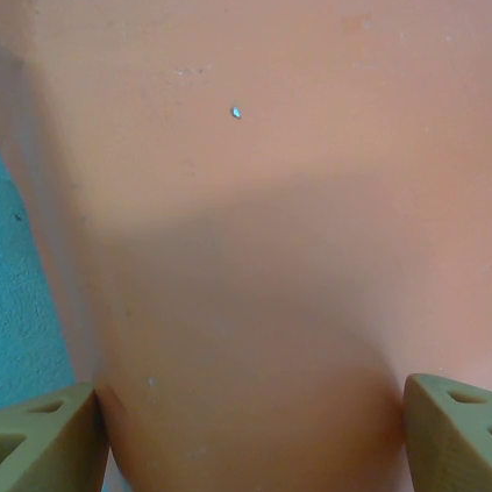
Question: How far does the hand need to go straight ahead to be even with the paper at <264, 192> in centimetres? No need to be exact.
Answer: 2 centimeters

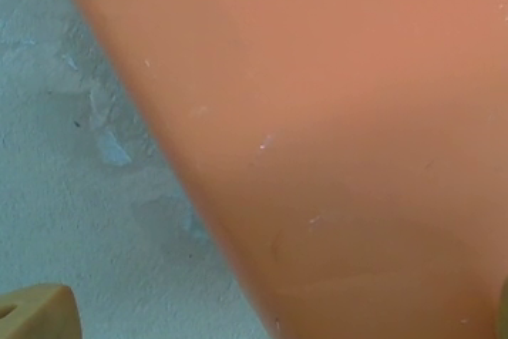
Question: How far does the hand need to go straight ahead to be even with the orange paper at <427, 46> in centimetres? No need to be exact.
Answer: 3 centimeters

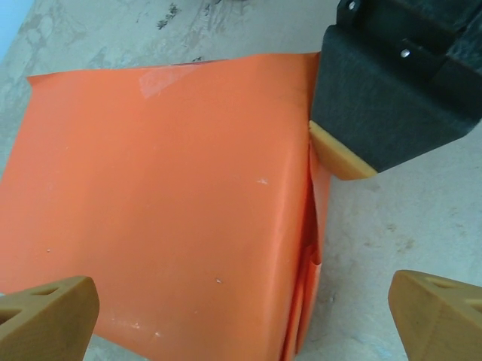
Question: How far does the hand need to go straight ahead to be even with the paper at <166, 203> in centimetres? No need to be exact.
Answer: 5 centimeters

